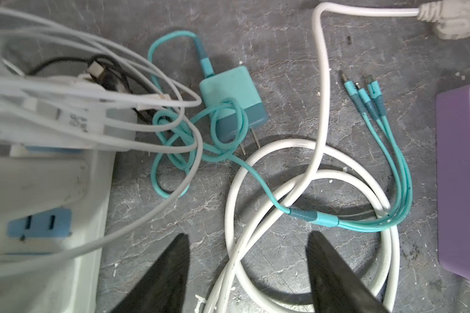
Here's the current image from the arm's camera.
Question: Would a student be correct in claiming the camera is closer to the white strip @ column 39, row 224 than to the purple strip @ column 458, row 144?
Answer: yes

Question: Counting pixel rows from the top of the image, which of the white strip @ column 39, row 224 or the purple strip @ column 458, row 144 has the higher row index?
Answer: the white strip

Question: A laser rangefinder at the camera fires one pulse that strikes both the purple strip @ column 458, row 144 and the white strip @ column 39, row 224. Does the reflection off the purple strip @ column 458, row 144 come back later?
Answer: yes

Question: Suppose the white strip @ column 39, row 224 leans over sideways onto the purple strip @ column 458, row 144. Which side of the white strip @ column 39, row 224 should be propped, right or left, camera's view?
Answer: right

Question: Which would survive longer if the image were gradually cropped from the right: the white strip @ column 39, row 224 or the purple strip @ column 458, row 144?
Answer: the white strip

